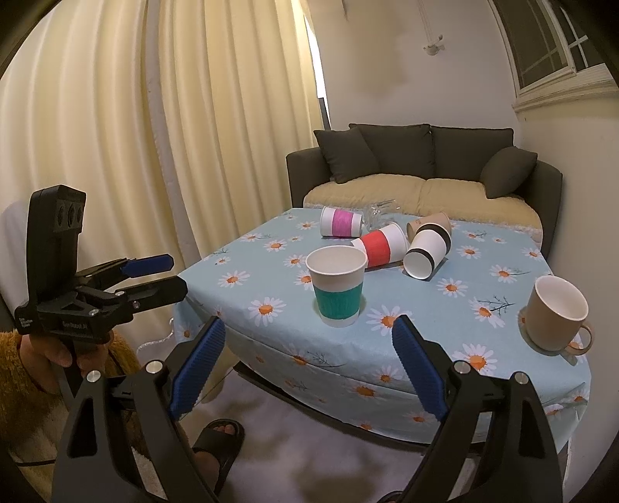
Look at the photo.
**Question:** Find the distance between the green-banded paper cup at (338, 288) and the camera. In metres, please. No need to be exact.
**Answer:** That's 0.27 metres.

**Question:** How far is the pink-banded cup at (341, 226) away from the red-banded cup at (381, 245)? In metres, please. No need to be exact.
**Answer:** Looks like 0.16 metres.

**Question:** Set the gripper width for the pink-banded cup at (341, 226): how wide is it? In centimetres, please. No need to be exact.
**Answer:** Probably around 7 centimetres.

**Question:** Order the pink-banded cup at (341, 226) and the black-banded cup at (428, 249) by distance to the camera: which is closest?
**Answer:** The black-banded cup sits closer.

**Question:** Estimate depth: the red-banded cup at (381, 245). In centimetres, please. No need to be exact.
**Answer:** That's 39 centimetres.

